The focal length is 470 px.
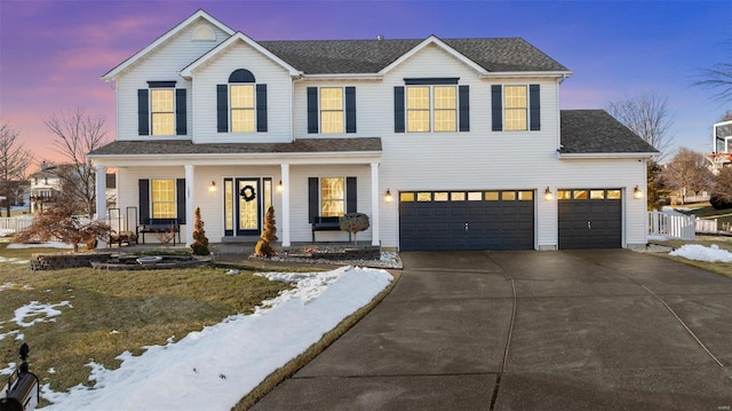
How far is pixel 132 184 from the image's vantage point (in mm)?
17328

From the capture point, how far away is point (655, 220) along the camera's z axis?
19.8 metres

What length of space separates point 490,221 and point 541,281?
6188 millimetres

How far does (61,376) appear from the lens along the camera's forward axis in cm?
571

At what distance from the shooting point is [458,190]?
1673cm

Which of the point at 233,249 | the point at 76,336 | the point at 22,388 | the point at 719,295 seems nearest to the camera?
the point at 22,388

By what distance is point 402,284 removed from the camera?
35.2 feet

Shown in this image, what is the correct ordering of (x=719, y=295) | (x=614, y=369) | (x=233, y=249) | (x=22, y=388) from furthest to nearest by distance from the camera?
(x=233, y=249) > (x=719, y=295) > (x=614, y=369) > (x=22, y=388)

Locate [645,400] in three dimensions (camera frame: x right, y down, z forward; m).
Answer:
(2.83, 1.97, 4.71)

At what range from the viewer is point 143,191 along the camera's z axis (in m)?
17.2

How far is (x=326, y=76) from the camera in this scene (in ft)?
54.4

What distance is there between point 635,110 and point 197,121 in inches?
1328

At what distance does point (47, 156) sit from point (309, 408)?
37.8 meters

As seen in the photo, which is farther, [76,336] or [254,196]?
[254,196]

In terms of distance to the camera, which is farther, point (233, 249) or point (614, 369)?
point (233, 249)

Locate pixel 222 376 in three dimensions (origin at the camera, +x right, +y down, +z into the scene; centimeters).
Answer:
(-166, 198, 540)

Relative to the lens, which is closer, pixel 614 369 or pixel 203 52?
pixel 614 369

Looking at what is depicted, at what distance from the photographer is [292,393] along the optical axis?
5152 millimetres

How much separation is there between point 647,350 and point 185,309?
7224 millimetres

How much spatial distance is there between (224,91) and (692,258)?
51.8 feet

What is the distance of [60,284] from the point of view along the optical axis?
10203 mm

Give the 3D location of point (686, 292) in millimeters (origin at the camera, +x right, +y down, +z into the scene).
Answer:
(6400, 1734, 9297)

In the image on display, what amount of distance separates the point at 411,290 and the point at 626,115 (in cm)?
3423
